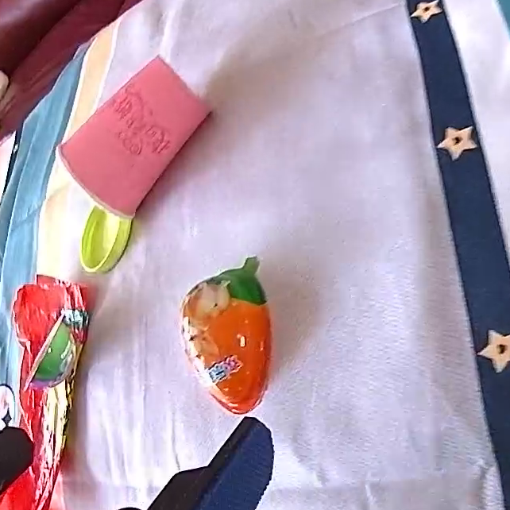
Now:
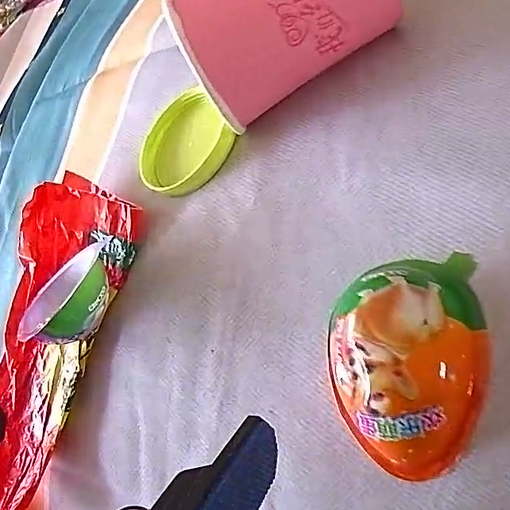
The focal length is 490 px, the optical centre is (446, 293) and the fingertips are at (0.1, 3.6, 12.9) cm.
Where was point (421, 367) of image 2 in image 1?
[219, 334]
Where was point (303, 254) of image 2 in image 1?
[172, 286]
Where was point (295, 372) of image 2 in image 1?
[177, 363]
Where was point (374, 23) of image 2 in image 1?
[187, 121]
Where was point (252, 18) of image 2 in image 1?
[109, 146]
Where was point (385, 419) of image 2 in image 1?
[205, 371]
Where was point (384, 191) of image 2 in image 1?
[209, 231]
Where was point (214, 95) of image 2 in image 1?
[102, 203]
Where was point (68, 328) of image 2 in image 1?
[53, 373]
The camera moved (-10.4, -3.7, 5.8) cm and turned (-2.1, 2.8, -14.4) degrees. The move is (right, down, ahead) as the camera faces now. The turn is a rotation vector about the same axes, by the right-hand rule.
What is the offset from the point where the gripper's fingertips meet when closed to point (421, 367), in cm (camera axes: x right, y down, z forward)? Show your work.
In image 1: (219, 334)
Lens distortion: too large to triangulate
Estimated depth: about 13.5 cm
Right of the camera = (x - centre x) * depth / focal length = (421 - 446) * 13.5 / 490 = -0.7 cm
Down from the camera = (y - centre y) * depth / focal length = (367 - 293) * 13.5 / 490 = 2.0 cm
From the fingertips = (right, down, depth) - fingertips = (-0.7, 2.0, 13.5) - (0.1, 3.6, 12.9) = (-0.8, -1.6, 0.6) cm
Between the fingers? maybe
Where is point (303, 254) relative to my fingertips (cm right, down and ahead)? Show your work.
In image 1: (172, 286)
Lens distortion: too large to triangulate
Estimated depth: about 17.5 cm
Right of the camera: about -5.3 cm
Down from the camera: about -1.4 cm
From the fingertips = (right, down, depth) - fingertips = (-5.3, -1.4, 17.5) - (0.1, 3.6, 12.9) = (-5.4, -5.0, 4.6) cm
Between the fingers? no
